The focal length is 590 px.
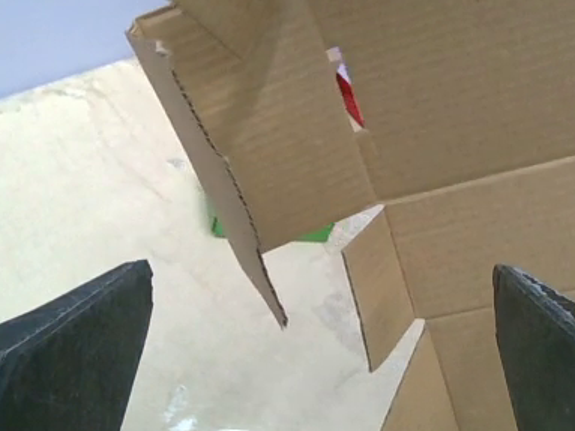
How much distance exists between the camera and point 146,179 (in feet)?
2.07

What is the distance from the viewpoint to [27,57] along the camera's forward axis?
65.0cm

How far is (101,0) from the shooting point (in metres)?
0.68

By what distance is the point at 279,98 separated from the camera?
0.605 feet

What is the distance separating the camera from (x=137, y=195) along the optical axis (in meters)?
0.61

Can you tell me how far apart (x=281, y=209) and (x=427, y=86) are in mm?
63

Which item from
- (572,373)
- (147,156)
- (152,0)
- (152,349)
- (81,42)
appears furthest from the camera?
(152,0)

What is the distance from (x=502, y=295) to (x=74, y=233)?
1.598 feet

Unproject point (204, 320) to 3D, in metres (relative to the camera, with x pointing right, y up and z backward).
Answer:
(-0.071, -0.092, -0.532)

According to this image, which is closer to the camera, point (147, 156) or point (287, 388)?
point (287, 388)

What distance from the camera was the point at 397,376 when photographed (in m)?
0.55

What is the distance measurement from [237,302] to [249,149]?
38.5cm

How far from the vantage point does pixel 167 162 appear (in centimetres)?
65.9

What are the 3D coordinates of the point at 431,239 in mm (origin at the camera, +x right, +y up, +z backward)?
(51, -8, -204)

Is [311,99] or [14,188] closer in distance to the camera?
[311,99]

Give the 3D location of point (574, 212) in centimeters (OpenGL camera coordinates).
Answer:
(9.8, 0.1, -19.0)

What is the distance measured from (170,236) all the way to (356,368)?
0.22 metres

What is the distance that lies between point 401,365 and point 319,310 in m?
0.10

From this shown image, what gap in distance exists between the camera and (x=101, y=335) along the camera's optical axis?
0.12 meters

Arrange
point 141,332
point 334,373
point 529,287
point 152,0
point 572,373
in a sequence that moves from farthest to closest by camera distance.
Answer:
point 152,0, point 334,373, point 141,332, point 529,287, point 572,373

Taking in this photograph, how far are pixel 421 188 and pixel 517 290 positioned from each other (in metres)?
0.08

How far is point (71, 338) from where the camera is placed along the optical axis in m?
0.11

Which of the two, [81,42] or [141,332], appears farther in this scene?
[81,42]
